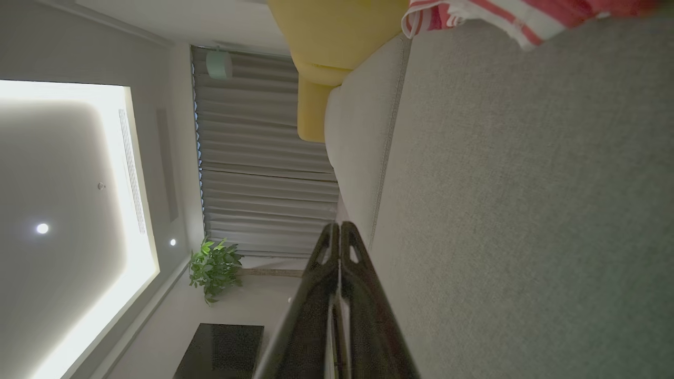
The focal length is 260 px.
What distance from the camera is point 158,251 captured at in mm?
3392

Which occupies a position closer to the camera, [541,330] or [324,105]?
[541,330]

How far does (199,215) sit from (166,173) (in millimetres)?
780

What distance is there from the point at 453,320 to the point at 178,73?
405.8 centimetres

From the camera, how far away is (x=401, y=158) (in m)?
0.327

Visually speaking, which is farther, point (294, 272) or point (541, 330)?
point (294, 272)

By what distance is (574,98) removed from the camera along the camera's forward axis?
117 mm

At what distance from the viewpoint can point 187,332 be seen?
279.8 centimetres

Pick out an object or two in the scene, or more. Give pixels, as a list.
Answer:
- ceiling light (43, 229)

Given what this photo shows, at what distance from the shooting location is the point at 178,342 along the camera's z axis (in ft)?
8.799

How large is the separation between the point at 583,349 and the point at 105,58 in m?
3.289

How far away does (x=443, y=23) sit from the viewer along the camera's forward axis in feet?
0.639

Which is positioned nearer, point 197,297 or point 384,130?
point 384,130

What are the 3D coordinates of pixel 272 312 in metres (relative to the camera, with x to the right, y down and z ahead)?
(-0.798, 1.251, 3.184)

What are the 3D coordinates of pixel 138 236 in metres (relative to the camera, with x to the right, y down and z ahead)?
(-2.314, 0.299, 2.967)

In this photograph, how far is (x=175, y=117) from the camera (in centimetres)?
336.4

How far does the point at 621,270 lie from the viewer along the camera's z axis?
9.7cm

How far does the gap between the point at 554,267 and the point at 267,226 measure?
4.188 m
